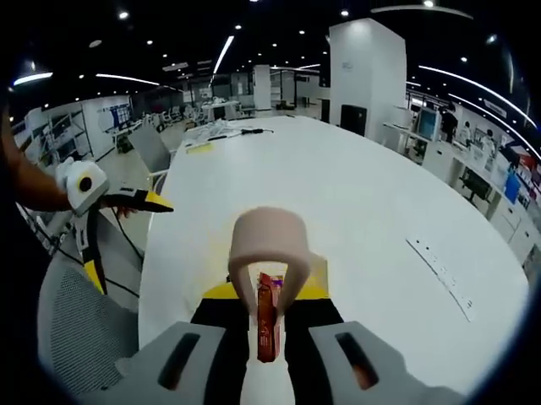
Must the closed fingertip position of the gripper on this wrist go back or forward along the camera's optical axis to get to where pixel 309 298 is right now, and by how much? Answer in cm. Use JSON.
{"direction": "back", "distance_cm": 4.6}

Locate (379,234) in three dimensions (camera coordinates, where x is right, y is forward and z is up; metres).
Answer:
(0.255, 0.349, -0.067)

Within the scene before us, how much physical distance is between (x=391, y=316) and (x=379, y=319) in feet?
0.08

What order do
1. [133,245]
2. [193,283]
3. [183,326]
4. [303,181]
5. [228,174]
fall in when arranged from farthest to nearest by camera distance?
[228,174], [303,181], [133,245], [193,283], [183,326]

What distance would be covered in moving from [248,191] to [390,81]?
3158 mm

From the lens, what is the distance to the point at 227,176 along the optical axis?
1.942ft

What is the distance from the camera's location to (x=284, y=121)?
141.6 cm

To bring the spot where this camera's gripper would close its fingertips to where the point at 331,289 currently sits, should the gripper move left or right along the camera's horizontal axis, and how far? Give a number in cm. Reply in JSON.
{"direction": "right", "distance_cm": 9.5}

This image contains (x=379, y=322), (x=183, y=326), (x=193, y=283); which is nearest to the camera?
(x=183, y=326)

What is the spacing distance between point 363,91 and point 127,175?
4.63m

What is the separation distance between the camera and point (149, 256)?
0.32m

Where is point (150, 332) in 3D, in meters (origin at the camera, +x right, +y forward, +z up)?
(-0.192, 0.187, -0.208)

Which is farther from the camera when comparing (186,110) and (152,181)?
(186,110)

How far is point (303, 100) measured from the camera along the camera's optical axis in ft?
18.57

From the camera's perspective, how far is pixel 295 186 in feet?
1.73

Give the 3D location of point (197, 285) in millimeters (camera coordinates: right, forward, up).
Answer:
(-123, 273, -141)

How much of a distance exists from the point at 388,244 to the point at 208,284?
37.4cm

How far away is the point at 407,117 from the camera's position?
1679 millimetres

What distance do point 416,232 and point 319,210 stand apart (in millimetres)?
276

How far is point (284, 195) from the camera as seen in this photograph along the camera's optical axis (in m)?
0.49

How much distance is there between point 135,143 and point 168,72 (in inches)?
245.07

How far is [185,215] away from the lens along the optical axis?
0.43 meters

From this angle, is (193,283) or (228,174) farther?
(228,174)

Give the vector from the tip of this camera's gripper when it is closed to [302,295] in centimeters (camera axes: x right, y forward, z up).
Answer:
(0.7, -4.3, 0.7)

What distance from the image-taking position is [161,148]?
1.38 m

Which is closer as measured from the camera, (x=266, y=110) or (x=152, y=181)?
(x=152, y=181)

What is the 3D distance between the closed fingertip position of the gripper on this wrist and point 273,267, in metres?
0.18
